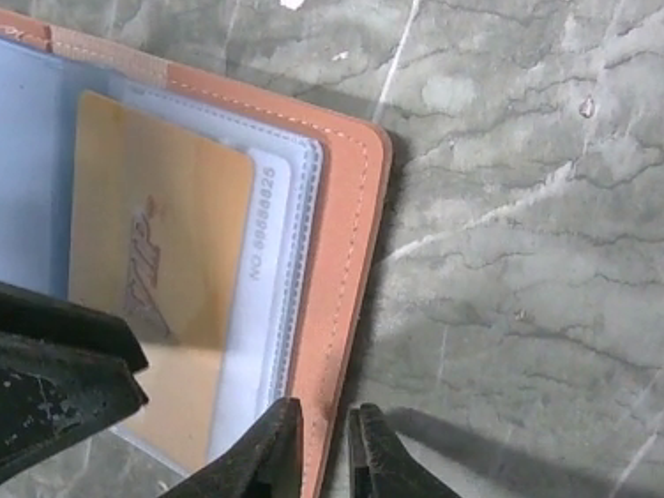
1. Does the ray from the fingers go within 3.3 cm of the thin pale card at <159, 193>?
No
